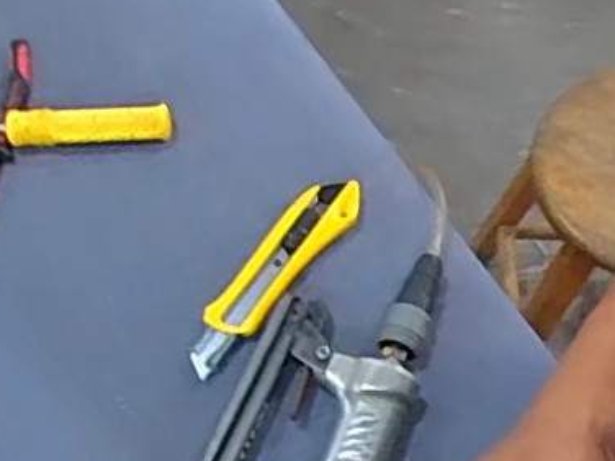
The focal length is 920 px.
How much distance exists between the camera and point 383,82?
5.194ft

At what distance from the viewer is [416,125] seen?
5.096 feet

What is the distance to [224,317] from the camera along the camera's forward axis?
0.59 metres

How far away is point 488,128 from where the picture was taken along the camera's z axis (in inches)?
61.72

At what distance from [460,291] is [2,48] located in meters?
0.40

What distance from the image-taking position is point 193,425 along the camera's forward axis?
555 millimetres

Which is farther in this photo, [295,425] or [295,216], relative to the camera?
[295,216]

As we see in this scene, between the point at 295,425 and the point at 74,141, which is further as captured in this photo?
the point at 74,141

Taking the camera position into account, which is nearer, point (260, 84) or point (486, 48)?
point (260, 84)

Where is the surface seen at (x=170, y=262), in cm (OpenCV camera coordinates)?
(-9.3, 2.2, 62.7)

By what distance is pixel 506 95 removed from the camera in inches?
62.77

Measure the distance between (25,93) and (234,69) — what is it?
156mm

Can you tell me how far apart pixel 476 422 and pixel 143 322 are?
0.23m

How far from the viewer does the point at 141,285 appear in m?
0.62

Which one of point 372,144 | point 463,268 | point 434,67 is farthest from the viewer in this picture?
point 434,67

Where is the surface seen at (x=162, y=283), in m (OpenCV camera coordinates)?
(-0.098, 0.036, 0.617)

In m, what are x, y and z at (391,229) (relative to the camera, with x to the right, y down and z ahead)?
(0.058, 0.000, 0.637)

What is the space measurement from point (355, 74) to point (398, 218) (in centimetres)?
101.1

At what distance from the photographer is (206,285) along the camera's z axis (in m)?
0.61

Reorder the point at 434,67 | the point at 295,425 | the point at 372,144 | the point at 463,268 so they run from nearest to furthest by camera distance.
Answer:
the point at 295,425 → the point at 463,268 → the point at 372,144 → the point at 434,67

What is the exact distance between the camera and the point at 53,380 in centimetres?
58.1

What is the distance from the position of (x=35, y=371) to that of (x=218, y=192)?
0.18 meters

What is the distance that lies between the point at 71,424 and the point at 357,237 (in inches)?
8.84
